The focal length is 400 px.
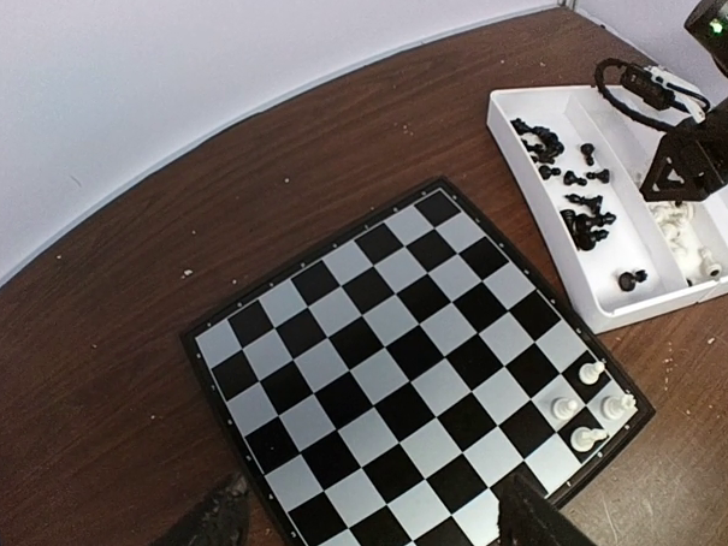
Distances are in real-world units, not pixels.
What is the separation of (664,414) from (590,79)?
17.33 inches

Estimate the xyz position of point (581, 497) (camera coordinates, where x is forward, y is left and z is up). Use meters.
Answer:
(0.238, -0.161, -0.165)

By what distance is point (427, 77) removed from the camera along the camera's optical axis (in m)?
0.48

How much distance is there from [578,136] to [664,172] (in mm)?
113

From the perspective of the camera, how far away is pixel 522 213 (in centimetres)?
36.2

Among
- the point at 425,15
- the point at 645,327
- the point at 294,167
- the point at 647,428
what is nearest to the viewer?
the point at 647,428

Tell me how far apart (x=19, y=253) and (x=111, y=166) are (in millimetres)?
190

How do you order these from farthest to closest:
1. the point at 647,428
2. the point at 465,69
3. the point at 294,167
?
1. the point at 465,69
2. the point at 294,167
3. the point at 647,428

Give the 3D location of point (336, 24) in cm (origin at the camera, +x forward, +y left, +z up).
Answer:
(46.5, 3.7, 32.7)

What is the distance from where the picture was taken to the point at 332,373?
292 mm

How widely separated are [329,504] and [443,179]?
294mm

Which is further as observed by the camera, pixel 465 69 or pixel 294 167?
pixel 465 69

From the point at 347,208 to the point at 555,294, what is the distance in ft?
0.67

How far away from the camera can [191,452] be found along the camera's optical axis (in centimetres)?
28.7

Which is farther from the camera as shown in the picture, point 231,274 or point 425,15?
point 425,15

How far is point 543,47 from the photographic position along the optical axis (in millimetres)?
504

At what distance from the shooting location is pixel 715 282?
26.2cm

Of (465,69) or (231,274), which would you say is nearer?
(231,274)

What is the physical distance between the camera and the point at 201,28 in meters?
0.38

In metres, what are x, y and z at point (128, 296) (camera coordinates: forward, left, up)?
(0.368, 0.242, -0.022)

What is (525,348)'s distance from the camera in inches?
11.20

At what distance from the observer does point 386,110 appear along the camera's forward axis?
45.1 cm

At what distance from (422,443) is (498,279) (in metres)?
0.14
